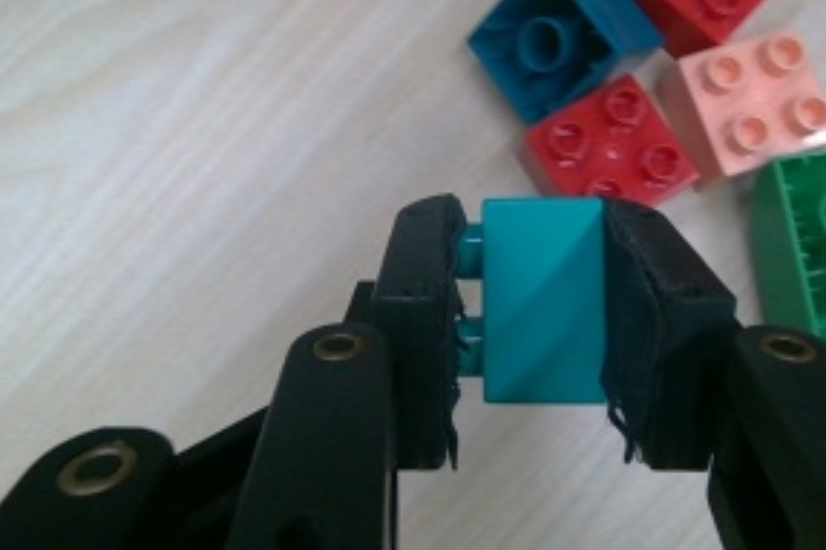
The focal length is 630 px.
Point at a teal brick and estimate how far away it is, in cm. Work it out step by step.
Position in the image: (545, 298)
Opposite edges: (543, 197), (543, 401)
Apparent size = 401 - 197 = 204 px
True size: about 3.1 cm
Distance from the camera = focal length * true size / apparent size = 630 * 3.1 / 204 = 9.6 cm
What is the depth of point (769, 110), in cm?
15.3
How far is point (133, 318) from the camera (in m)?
0.161
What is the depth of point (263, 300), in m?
0.162
